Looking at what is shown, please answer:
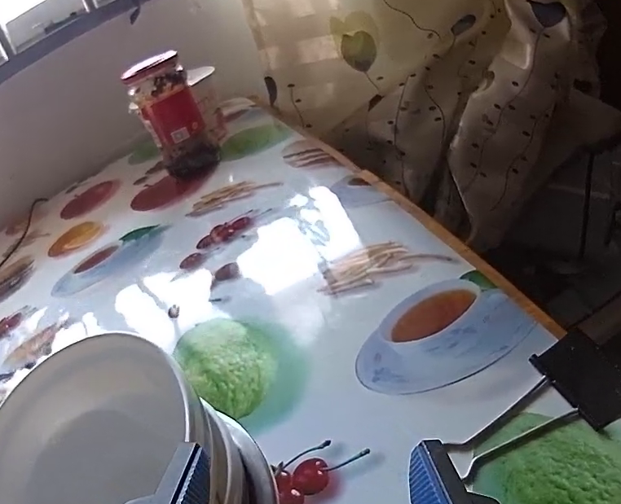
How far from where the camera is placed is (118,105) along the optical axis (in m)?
0.695

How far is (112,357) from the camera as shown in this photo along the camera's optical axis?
0.178 metres

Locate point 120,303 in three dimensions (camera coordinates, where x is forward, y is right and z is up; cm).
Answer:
(38.0, -15.2, -3.8)

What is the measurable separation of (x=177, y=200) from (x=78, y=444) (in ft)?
1.185

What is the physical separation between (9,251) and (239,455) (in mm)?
574

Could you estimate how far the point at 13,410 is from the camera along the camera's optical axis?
176mm

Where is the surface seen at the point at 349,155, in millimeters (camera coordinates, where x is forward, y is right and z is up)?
(670, 52, 132)

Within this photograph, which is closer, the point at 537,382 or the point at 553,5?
the point at 537,382

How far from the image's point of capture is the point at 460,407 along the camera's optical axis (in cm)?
21.3

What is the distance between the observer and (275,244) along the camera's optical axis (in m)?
0.368

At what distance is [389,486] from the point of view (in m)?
0.192

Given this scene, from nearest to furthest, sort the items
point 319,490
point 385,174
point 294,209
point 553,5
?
point 319,490, point 294,209, point 553,5, point 385,174

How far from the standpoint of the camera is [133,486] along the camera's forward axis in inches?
5.93

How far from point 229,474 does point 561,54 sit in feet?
1.806

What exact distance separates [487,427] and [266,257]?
207 mm

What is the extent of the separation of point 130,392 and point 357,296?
0.519ft

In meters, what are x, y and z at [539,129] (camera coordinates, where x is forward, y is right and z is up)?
(0.535, 0.267, 0.152)

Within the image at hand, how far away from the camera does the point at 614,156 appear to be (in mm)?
673

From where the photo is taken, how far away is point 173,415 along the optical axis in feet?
0.517

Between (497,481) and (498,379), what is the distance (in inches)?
2.10

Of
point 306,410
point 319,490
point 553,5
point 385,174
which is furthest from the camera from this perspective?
point 385,174

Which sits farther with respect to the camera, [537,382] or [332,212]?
[332,212]

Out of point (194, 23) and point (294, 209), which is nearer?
point (294, 209)
